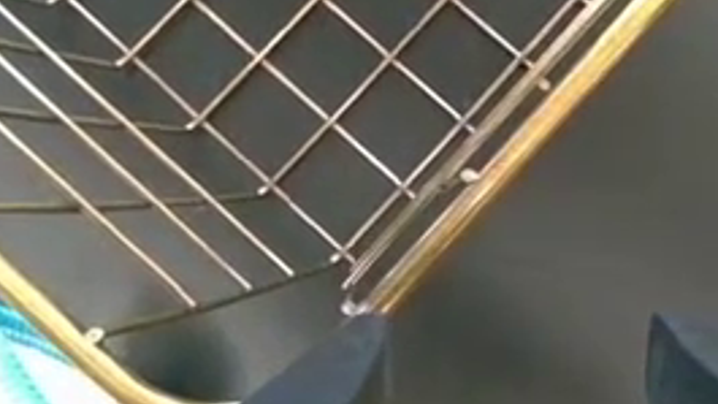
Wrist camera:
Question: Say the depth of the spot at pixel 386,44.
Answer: The camera is 27.5 cm from the spot at pixel 386,44.

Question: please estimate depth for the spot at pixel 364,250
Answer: Roughly 26.1 cm from the viewpoint.

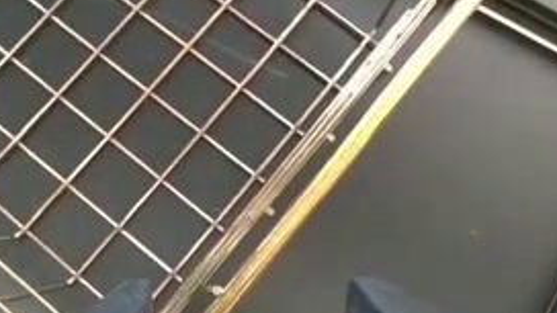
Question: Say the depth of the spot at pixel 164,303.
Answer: The camera is 26.4 cm from the spot at pixel 164,303.

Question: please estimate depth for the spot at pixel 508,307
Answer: Roughly 27.3 cm from the viewpoint.

